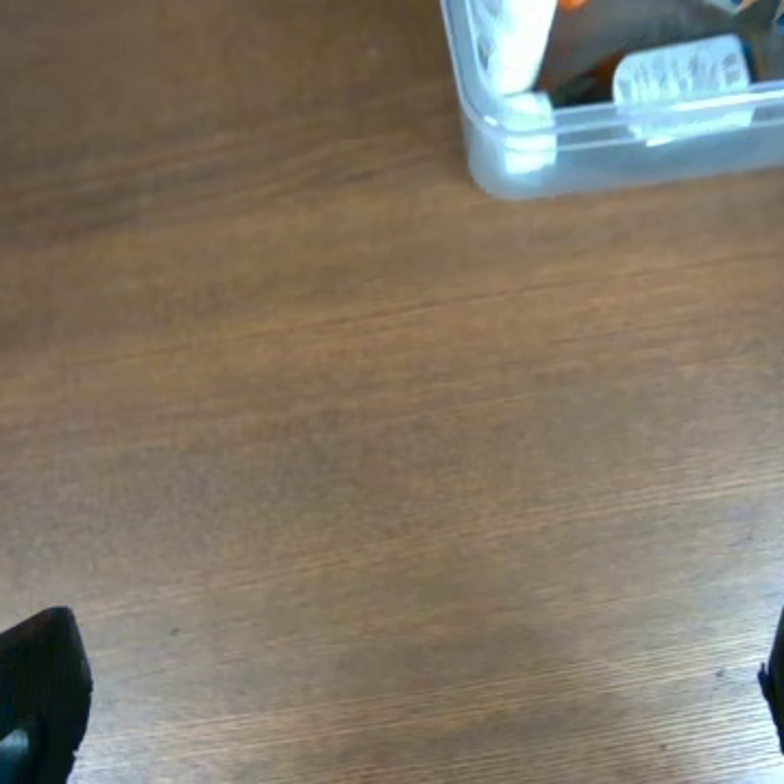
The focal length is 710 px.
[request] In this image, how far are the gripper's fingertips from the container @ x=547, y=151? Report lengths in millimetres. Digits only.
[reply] 227
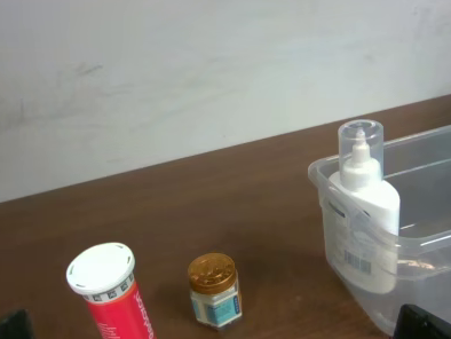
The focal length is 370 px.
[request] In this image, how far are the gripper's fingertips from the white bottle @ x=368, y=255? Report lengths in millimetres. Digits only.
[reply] 200
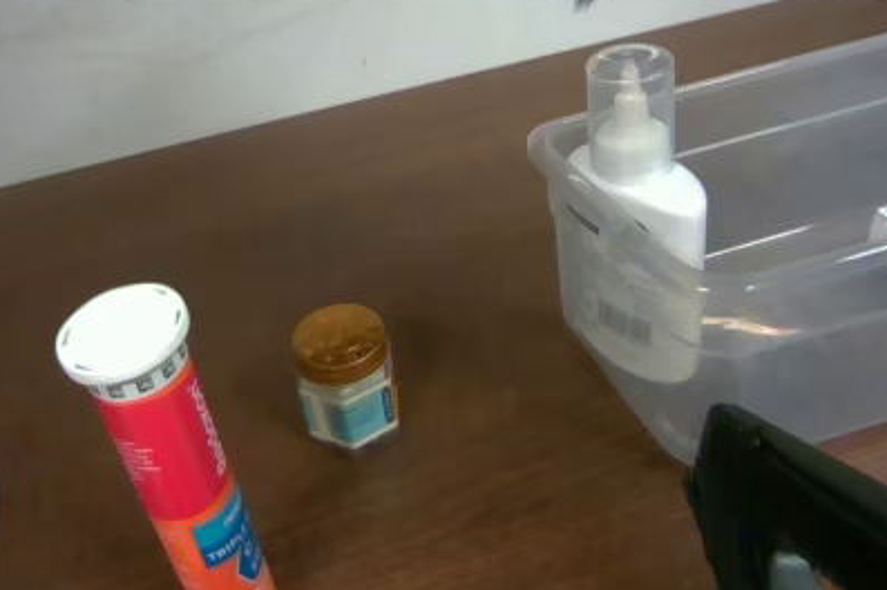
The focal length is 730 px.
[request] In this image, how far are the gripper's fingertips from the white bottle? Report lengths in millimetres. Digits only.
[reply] 199
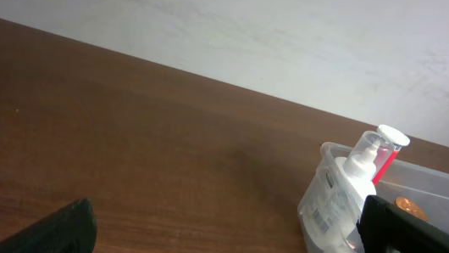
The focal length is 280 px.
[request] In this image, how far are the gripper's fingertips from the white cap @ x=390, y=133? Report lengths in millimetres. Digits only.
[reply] 266
